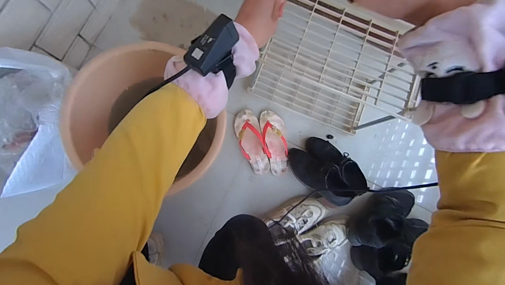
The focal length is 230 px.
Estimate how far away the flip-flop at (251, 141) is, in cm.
79.1
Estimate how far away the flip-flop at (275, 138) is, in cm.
80.0
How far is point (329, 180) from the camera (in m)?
0.708
